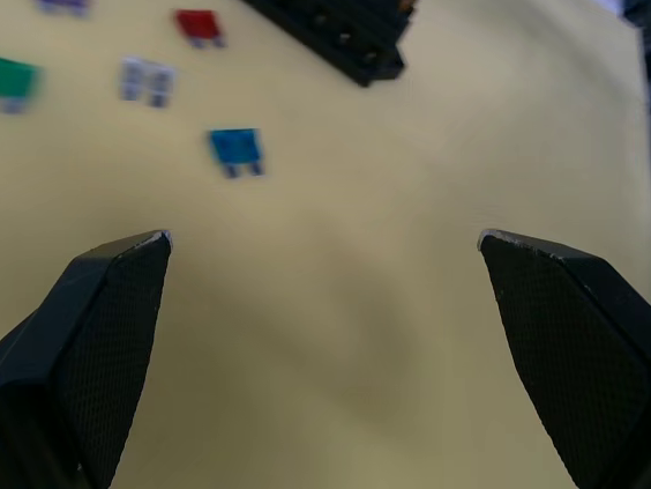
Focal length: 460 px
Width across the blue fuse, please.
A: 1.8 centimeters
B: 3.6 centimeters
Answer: A: 1.8 centimeters
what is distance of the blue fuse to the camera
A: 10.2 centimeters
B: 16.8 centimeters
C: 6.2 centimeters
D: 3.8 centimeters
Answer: B: 16.8 centimeters
